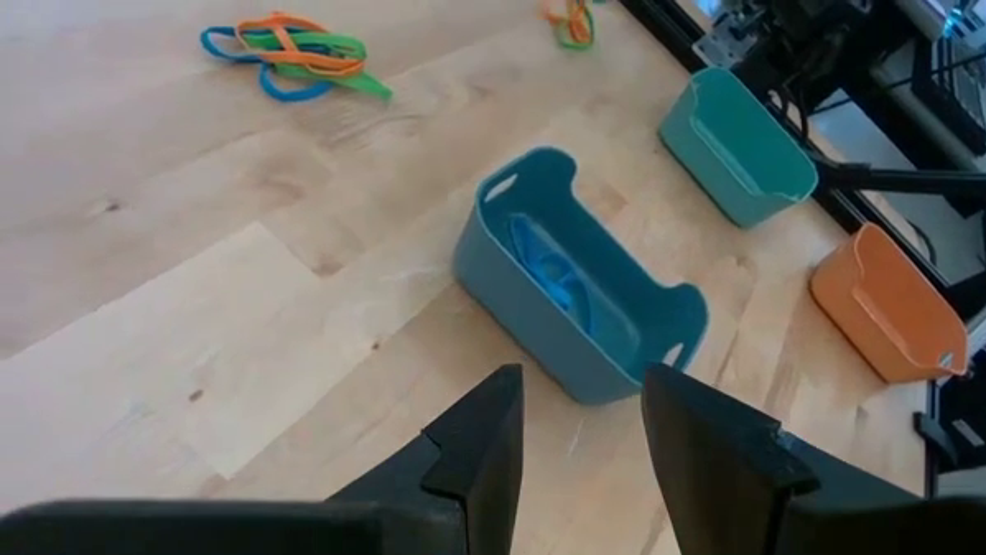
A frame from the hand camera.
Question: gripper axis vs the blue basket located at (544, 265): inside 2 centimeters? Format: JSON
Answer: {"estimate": false}

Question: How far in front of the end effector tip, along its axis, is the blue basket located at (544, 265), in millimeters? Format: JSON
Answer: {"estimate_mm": 254}

